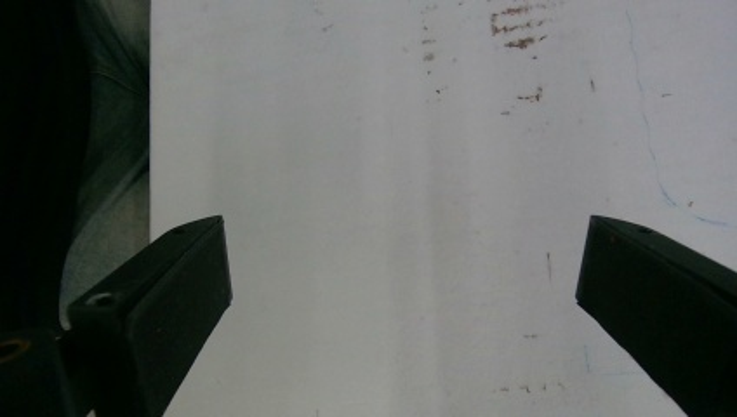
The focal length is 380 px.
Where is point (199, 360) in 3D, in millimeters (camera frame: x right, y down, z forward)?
(-100, 90, 223)

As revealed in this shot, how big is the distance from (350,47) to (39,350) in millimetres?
221

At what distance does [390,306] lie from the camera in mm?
214

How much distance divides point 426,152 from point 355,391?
0.468 ft

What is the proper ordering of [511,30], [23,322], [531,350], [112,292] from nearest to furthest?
[112,292]
[531,350]
[511,30]
[23,322]

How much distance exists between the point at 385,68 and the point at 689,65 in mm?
172

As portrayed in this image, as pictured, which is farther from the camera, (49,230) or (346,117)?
(49,230)

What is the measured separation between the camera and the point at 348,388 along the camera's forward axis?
0.693ft

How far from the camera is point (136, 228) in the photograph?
34.3 cm

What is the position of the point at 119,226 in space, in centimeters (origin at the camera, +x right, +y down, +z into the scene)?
(-22.6, 1.7, 34.2)

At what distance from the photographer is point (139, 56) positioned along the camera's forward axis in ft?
1.331

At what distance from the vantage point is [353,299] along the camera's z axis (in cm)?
21.7

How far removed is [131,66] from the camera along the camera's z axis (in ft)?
1.324

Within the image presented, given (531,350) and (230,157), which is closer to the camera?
(531,350)

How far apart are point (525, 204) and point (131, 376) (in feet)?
0.657

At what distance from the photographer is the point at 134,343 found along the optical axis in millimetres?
60

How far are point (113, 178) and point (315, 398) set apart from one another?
0.973 feet

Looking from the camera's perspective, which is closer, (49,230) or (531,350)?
(531,350)

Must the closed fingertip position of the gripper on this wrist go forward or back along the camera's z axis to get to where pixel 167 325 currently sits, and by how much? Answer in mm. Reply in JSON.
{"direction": "back", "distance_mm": 43}

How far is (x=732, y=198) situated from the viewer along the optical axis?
20.1 centimetres

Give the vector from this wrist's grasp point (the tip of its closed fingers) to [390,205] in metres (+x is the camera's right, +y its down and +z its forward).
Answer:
(0.004, -0.008, 0.109)

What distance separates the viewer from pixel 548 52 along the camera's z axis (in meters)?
0.222

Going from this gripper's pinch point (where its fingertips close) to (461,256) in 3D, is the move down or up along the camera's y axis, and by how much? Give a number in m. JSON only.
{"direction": "down", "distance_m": 0.021}

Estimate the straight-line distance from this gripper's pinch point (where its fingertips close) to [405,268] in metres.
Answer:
0.108

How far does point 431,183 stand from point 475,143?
34 mm

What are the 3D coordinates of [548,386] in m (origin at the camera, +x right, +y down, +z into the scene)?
(0.096, 0.095, 0.200)

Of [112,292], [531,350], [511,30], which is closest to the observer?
[112,292]
